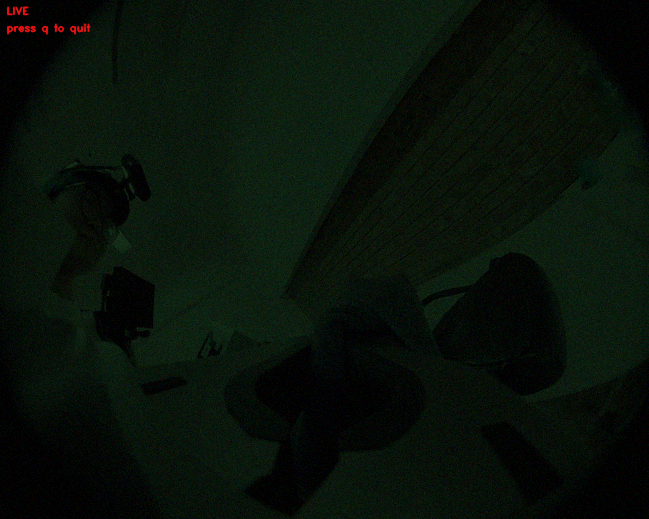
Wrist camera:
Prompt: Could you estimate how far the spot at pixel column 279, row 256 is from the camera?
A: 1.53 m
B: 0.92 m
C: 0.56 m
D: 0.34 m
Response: A

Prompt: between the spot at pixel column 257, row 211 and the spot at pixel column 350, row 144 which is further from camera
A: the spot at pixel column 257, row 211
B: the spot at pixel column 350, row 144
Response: A

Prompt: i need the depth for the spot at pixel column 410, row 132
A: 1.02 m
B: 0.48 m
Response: B

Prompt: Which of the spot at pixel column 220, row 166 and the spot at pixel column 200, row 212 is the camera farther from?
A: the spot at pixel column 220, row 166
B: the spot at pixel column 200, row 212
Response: B

